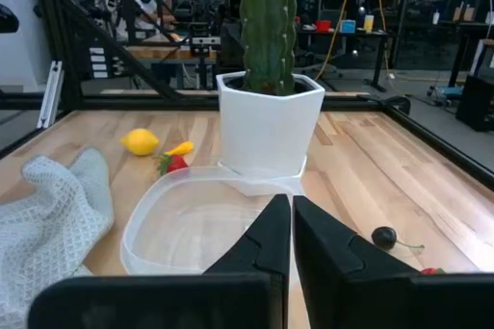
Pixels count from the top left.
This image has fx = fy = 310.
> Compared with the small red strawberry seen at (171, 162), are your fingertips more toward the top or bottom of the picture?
Bottom
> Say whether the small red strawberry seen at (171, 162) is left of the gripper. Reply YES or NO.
YES
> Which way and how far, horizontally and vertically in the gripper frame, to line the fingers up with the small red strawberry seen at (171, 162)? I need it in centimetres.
Left 15 centimetres; down 11 centimetres
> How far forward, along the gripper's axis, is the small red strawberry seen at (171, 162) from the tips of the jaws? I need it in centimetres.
Approximately 32 centimetres
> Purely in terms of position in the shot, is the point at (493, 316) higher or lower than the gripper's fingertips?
Lower
